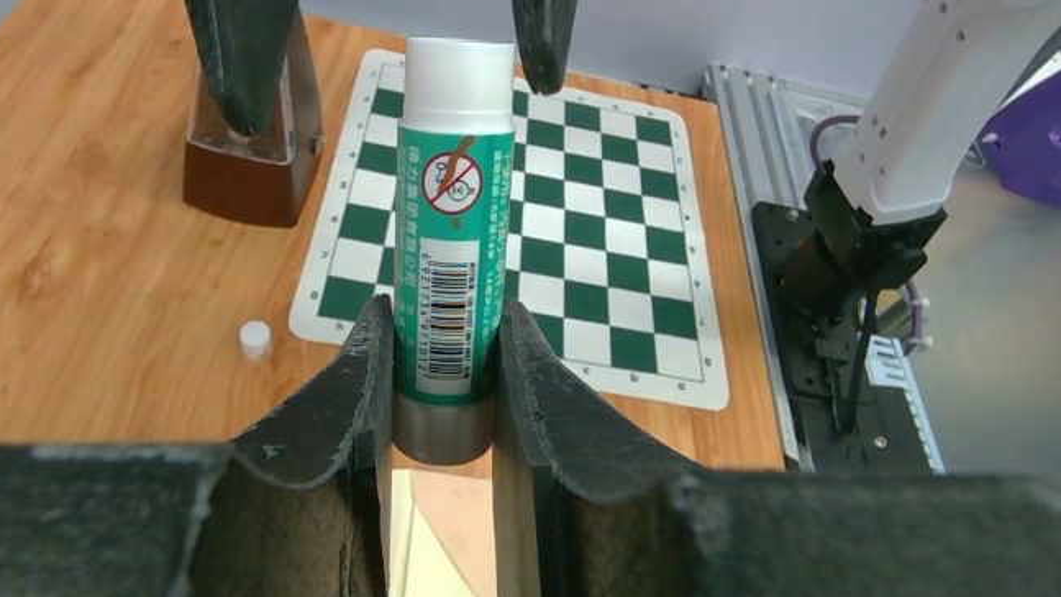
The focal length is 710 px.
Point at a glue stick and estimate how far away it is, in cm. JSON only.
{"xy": [456, 115], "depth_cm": 10.7}
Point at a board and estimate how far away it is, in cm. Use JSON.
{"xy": [605, 238], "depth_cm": 61.7}
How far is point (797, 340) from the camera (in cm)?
57.6
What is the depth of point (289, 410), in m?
0.089
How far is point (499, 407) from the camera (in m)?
0.114
